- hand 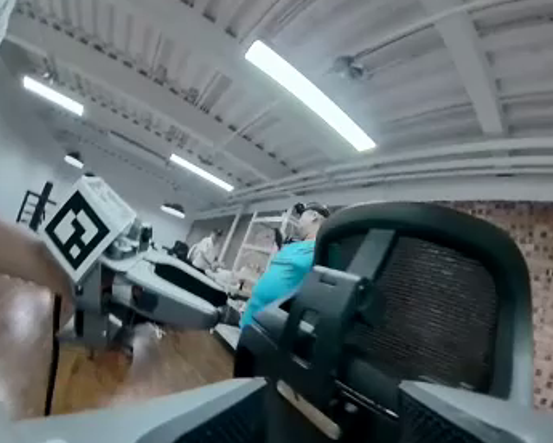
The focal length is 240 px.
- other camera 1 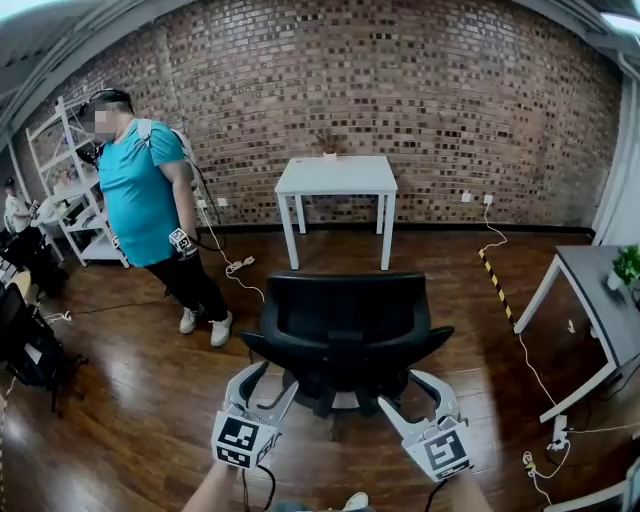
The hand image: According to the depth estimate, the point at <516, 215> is 1.37 metres from the camera.
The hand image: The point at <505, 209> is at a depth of 1.47 metres.
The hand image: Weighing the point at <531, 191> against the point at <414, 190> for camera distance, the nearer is the point at <531, 191>.
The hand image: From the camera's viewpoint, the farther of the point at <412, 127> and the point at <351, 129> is the point at <412, 127>.
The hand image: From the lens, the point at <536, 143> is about 1.07 metres away.
